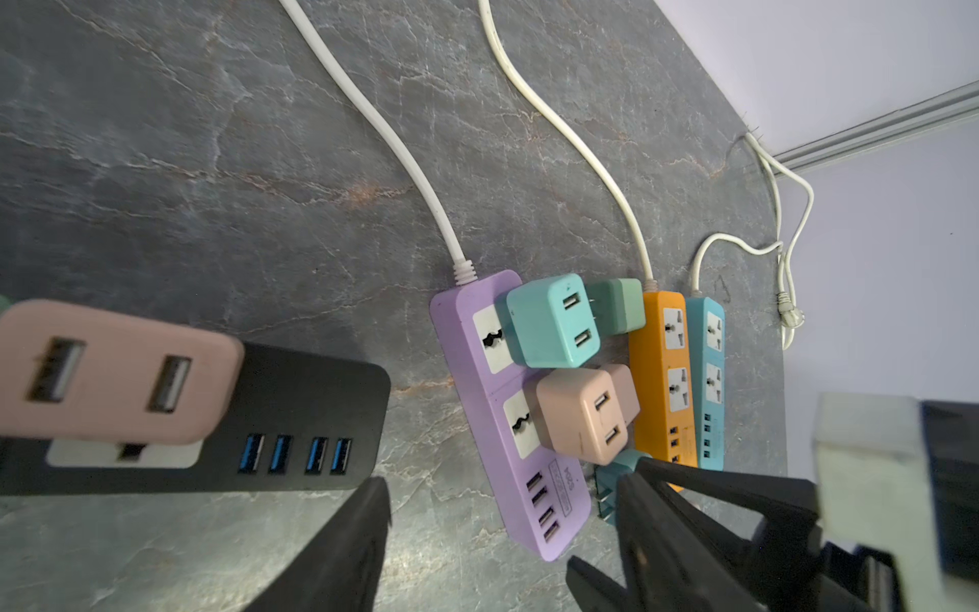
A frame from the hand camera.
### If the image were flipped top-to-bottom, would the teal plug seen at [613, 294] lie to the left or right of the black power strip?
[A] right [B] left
[A]

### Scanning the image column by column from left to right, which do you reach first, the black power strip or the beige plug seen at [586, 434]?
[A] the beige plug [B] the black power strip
[B]

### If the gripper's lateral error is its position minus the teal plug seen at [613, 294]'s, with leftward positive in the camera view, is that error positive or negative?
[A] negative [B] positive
[B]

